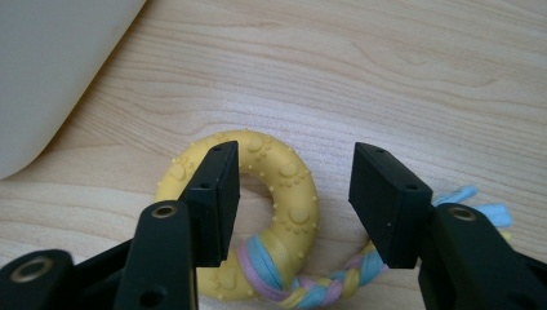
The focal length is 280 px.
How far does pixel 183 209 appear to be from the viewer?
0.07 metres

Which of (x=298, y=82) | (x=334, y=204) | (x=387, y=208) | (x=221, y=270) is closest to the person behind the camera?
(x=387, y=208)

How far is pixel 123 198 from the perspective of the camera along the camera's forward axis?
0.13 meters

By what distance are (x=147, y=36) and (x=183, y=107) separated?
5.3 cm

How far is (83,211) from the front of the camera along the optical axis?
0.13 meters

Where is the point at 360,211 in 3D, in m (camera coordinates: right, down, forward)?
(0.029, 0.019, 0.094)

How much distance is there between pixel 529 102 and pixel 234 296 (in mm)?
168

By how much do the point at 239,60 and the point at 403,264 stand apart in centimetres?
12.6

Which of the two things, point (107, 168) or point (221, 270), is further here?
point (107, 168)

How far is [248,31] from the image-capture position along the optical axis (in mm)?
160

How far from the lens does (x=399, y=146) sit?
136mm

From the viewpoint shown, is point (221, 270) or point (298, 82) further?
point (298, 82)

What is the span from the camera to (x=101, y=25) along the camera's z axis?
0.13m

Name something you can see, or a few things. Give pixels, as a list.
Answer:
- yellow ring toy (284,175)
- pastel braided rope (310,287)

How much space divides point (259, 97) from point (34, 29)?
0.10 m

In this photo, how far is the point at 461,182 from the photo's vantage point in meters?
0.13

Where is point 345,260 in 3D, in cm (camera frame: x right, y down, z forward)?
(3.1, 4.5, 12.1)

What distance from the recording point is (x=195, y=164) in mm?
105
